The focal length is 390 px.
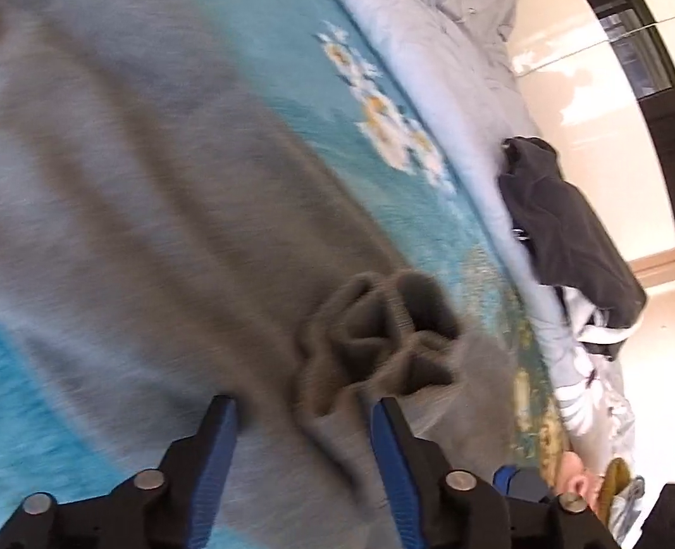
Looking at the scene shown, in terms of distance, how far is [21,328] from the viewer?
3.32 inches

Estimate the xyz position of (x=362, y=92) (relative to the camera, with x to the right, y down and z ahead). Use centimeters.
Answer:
(2.7, -18.0, 35.4)

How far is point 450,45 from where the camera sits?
56.2cm

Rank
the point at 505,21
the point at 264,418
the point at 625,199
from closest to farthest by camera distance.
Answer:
the point at 264,418, the point at 505,21, the point at 625,199

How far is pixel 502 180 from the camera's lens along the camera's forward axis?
0.459 meters

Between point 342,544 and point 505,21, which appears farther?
point 505,21

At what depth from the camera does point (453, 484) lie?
0.242 feet

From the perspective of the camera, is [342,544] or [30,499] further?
[342,544]

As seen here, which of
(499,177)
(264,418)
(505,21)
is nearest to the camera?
(264,418)

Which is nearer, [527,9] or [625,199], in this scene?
[527,9]

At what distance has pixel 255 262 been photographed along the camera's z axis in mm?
164

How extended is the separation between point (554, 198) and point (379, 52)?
11.43 inches

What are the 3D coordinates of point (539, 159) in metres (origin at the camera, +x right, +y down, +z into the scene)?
(0.279, -0.160, 0.465)

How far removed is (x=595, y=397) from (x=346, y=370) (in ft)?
2.185

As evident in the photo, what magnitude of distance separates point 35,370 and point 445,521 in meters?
0.123

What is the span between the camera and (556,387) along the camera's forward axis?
0.547m

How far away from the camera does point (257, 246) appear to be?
0.168 m

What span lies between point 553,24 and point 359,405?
184.7cm

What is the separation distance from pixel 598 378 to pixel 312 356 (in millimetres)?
682

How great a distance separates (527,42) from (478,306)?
1.591 m

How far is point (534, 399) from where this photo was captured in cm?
47.6

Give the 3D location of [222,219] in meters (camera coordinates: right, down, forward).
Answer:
(-0.048, -0.024, 0.159)

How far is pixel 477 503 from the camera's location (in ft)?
0.219
